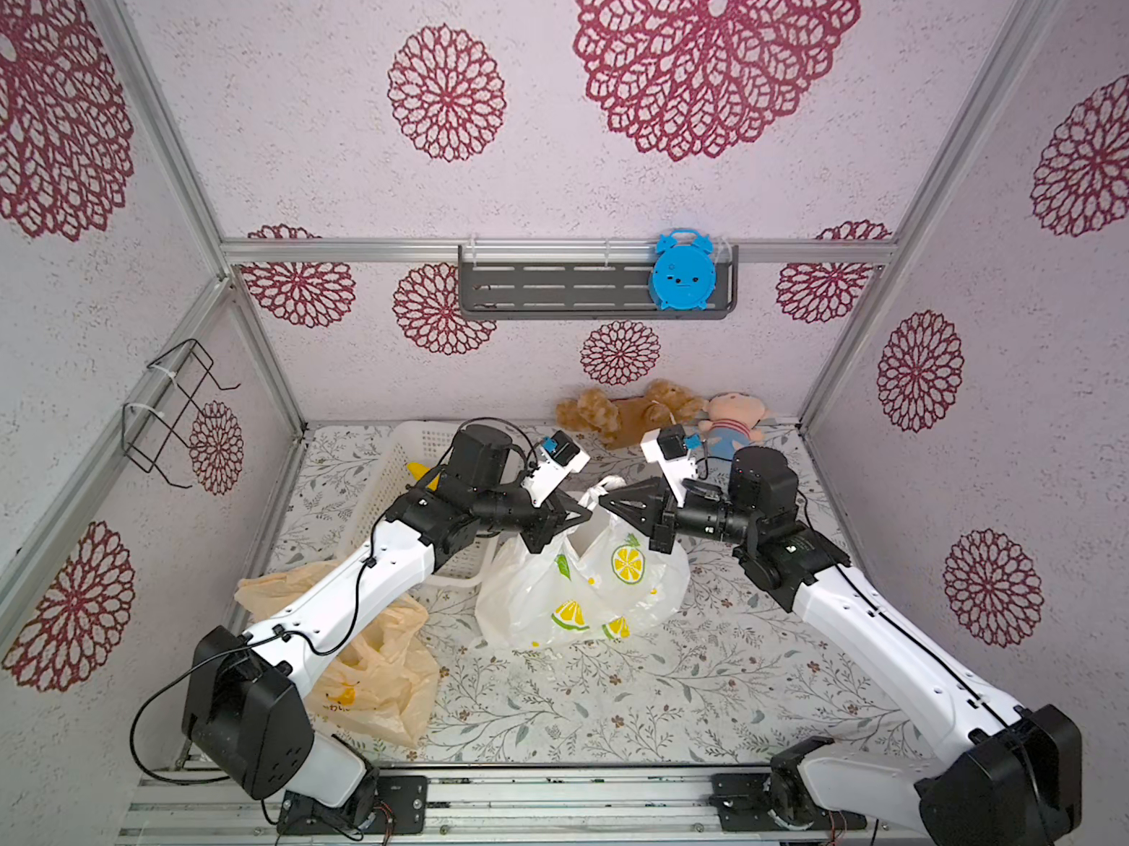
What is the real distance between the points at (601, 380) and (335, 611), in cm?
87.6
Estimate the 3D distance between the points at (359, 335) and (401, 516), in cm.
66.6
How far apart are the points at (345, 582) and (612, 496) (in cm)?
34.1
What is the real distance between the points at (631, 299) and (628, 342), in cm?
17.7
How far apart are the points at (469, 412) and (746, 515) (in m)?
0.782
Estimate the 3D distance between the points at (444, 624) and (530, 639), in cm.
19.1
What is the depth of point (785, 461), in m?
0.573
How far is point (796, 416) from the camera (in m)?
1.286
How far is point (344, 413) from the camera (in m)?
1.250
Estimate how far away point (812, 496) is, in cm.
111.2
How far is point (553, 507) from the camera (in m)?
0.662
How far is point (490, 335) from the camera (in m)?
1.110
